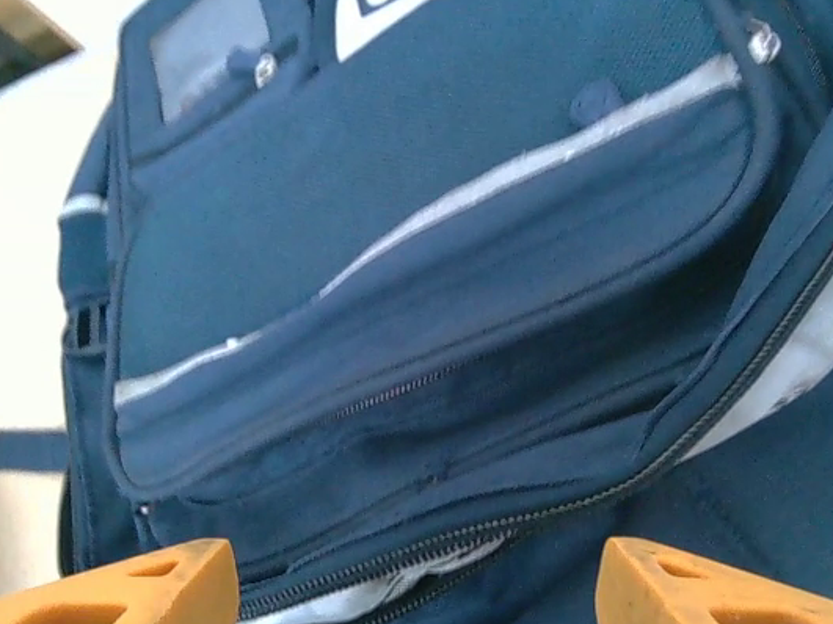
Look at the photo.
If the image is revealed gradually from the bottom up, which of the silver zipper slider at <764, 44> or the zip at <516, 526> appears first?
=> the zip
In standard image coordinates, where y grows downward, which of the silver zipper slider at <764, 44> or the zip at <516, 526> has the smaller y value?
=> the silver zipper slider
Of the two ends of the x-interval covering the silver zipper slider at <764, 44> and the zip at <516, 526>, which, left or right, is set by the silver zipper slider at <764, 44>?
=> right
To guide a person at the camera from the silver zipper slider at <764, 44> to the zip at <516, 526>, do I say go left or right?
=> left
